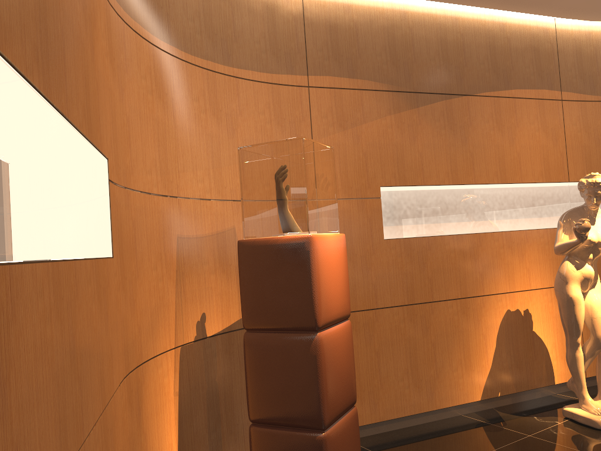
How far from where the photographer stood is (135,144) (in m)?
2.58

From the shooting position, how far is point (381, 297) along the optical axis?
3.92m

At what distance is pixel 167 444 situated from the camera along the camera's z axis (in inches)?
106

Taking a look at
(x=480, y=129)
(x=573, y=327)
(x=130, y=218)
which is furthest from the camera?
(x=480, y=129)

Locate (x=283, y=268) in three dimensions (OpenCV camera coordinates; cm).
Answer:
(-9, 22, 264)

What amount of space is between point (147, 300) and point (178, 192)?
69cm

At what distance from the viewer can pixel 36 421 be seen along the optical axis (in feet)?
3.53

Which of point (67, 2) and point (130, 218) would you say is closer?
point (67, 2)

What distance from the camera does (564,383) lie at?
4.60m

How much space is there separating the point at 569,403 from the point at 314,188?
123 inches

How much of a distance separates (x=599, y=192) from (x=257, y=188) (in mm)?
2610

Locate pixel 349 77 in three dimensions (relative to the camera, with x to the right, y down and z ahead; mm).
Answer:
(370, -1115, 3933)

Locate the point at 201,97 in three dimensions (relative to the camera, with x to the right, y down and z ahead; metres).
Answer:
(-0.62, -0.79, 3.24)

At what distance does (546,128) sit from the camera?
15.2 ft

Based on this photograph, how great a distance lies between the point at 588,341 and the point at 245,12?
11.4ft

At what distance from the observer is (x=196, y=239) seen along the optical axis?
3.10 meters

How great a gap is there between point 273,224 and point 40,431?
174 cm

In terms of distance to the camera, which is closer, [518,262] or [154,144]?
[154,144]

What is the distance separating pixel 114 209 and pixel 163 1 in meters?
1.44

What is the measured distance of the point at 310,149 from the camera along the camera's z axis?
2.71 metres

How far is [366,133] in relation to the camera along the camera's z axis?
13.0ft

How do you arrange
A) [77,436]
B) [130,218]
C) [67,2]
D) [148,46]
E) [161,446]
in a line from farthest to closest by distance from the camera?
[148,46], [161,446], [130,218], [67,2], [77,436]
